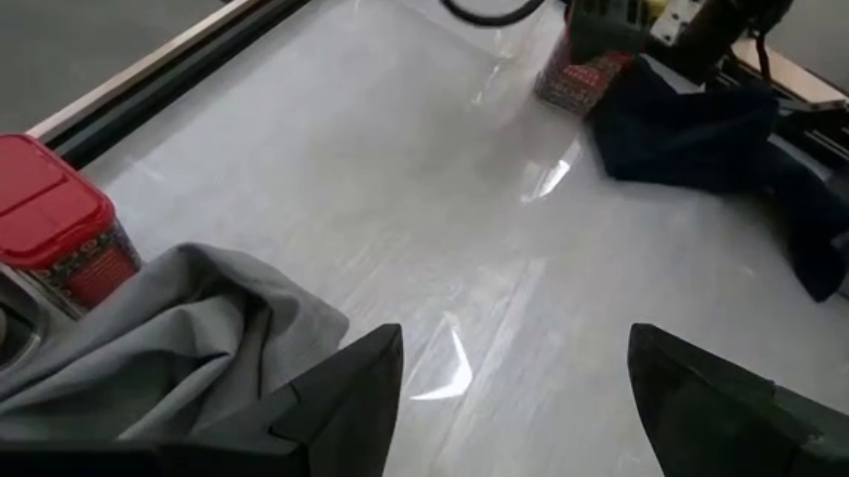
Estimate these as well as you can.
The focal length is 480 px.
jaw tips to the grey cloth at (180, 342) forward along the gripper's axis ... 9 cm
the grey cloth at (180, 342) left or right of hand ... left
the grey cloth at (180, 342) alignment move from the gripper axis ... 15 cm left; 5 cm down
